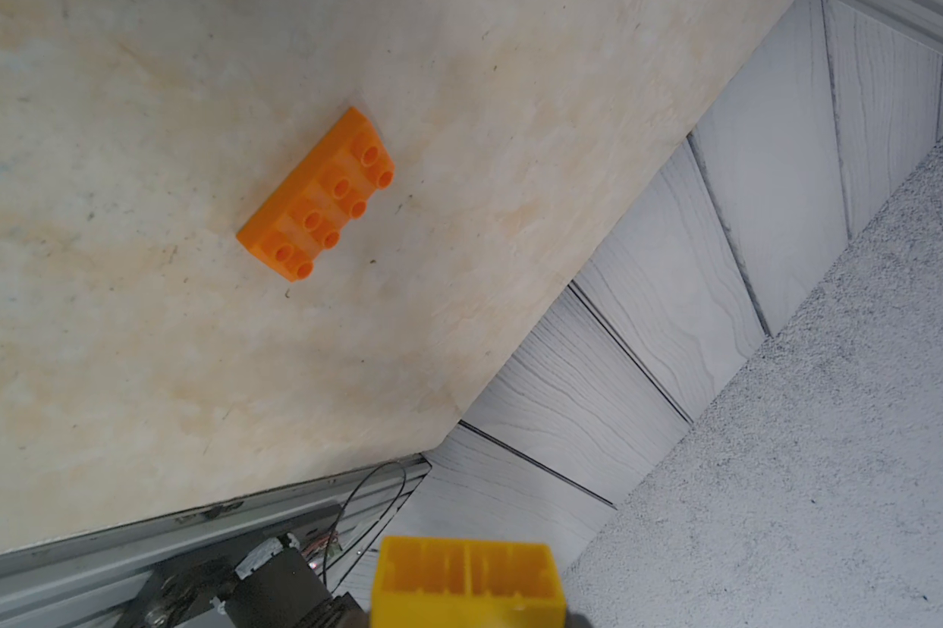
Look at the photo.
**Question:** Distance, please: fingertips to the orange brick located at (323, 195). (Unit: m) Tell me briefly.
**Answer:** Right now, the orange brick located at (323, 195) is 0.150m from the gripper tips.

